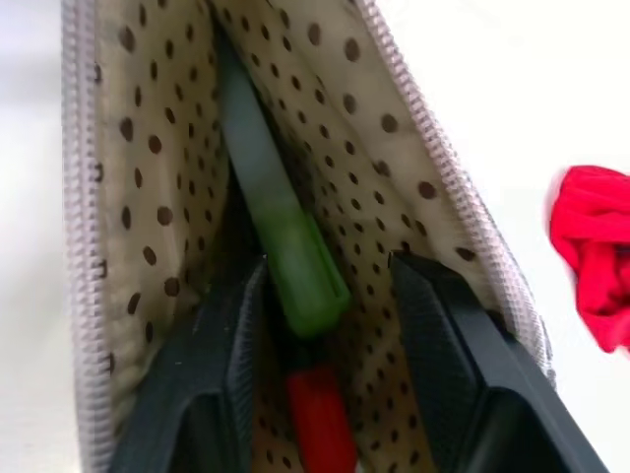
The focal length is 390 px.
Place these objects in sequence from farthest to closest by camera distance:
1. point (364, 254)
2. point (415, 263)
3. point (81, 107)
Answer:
point (364, 254)
point (415, 263)
point (81, 107)

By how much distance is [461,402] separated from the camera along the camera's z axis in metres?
0.062

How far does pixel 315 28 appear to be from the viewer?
8.8 centimetres

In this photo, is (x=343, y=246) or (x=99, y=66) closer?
(x=99, y=66)

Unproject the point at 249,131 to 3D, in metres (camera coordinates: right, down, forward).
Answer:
(-0.021, -0.036, 0.133)

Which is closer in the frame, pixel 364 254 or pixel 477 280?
pixel 477 280

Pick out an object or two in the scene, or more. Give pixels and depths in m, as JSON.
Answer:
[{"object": "green marker", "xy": [282, 236], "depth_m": 0.111}]

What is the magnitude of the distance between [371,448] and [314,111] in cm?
10.9

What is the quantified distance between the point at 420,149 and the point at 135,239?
0.061 metres

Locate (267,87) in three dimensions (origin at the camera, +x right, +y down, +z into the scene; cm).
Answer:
(-1.4, -5.0, 13.1)

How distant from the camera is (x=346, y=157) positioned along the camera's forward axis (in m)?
0.116

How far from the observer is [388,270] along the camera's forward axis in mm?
117

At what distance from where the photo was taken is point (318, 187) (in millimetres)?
136

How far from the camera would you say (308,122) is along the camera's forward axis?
12.3 cm

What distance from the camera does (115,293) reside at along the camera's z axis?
0.068 meters

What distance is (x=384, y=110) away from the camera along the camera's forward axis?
0.085m

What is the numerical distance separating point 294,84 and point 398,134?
0.047m

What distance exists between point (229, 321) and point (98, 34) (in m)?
0.054
